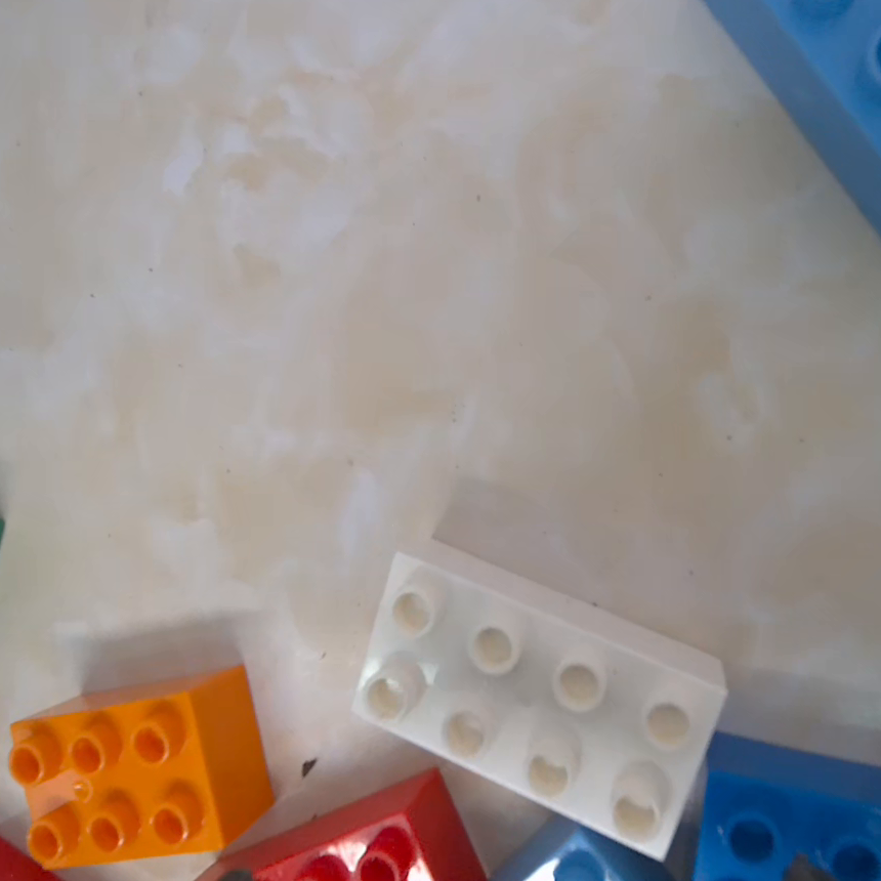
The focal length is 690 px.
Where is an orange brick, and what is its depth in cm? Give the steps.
Location: (139, 766)
Endpoints: (25, 795), (262, 752)
Size in the image = sqrt((262 - 25)^2 + (795 - 752)^2) = 241 px
Actual size: about 5.3 cm
Depth = focal length * actual size / size in the image = 690 * 5.3 / 241 = 15.2 cm
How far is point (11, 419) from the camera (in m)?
0.170
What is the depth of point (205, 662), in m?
0.163
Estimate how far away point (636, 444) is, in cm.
13.8
